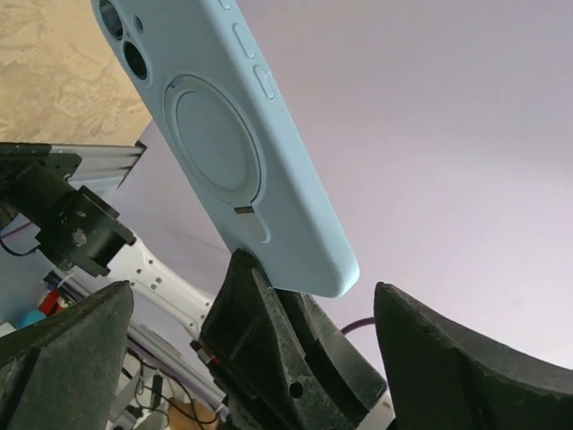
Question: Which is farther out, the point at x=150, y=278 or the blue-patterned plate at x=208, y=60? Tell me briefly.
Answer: I don't see any blue-patterned plate in this image.

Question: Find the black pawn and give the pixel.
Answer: I don't see the black pawn anywhere in the frame.

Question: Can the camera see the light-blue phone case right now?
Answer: yes

